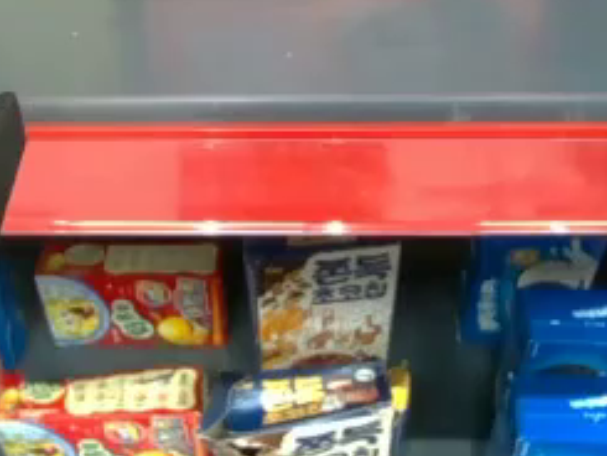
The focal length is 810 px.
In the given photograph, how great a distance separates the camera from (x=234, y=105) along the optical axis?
0.938 feet

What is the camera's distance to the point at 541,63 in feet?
0.998

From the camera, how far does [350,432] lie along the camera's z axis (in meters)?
0.505

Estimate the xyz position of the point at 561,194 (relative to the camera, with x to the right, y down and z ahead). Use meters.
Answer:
(0.091, -0.012, 0.288)

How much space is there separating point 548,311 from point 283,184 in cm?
34.5

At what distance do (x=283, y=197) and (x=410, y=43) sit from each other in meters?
0.081

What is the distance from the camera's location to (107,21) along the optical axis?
12.54 inches

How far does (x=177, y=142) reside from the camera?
277 mm

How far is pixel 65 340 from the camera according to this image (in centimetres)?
62.3

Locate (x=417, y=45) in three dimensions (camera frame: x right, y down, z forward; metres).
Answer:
(0.044, -0.071, 0.310)

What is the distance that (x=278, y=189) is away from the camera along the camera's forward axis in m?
0.285

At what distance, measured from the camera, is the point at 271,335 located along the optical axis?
1.882 ft

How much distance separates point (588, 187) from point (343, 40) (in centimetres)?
10.5

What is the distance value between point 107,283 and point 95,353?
0.229ft

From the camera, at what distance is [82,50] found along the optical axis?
30.5 cm

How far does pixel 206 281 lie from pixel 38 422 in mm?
156

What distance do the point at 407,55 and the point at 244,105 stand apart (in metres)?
0.067

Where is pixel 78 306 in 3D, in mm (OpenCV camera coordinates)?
(-167, 57, 599)
